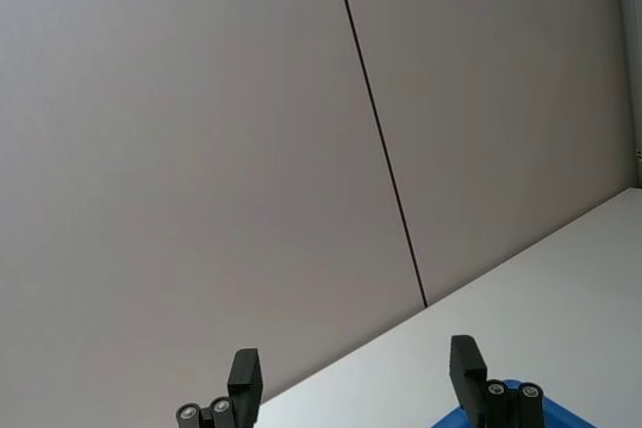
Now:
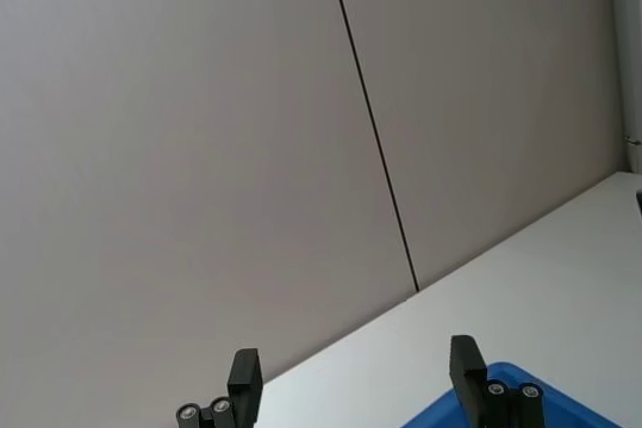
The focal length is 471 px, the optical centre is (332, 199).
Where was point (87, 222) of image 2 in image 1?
[100, 231]
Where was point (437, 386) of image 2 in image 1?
[446, 405]
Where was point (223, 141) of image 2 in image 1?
[234, 153]
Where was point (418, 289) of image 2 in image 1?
[427, 304]
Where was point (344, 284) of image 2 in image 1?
[353, 297]
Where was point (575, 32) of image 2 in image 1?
[586, 48]
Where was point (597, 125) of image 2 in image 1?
[608, 141]
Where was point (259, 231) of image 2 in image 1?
[268, 243]
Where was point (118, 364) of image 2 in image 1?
[127, 373]
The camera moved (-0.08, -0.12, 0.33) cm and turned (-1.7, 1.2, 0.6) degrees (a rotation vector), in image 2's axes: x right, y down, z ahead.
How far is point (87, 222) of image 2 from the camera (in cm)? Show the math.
Match in image 1: (100, 231)
Lens distortion: small
Corrected for the turn = (100, 231) rotated by (1.7, -1.2, -0.6) degrees = (88, 220)
Parallax in y = 220 - 222 = -2 px, too small to triangulate
Estimated depth ~ 42.8 cm
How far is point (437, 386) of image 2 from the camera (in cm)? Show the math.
Match in image 1: (446, 405)
Lens distortion: small
Corrected for the turn = (446, 405) rotated by (1.7, -1.2, -0.6) degrees = (436, 386)
Parallax in x = 436 - 437 = -1 px, too small to triangulate
Estimated depth ~ 45.5 cm
